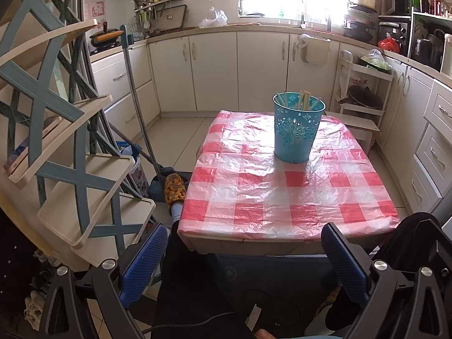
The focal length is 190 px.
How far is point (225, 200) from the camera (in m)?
0.402
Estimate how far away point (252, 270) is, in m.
0.671
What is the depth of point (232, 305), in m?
0.557
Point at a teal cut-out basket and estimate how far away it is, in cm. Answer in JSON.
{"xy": [295, 127], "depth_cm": 42.5}
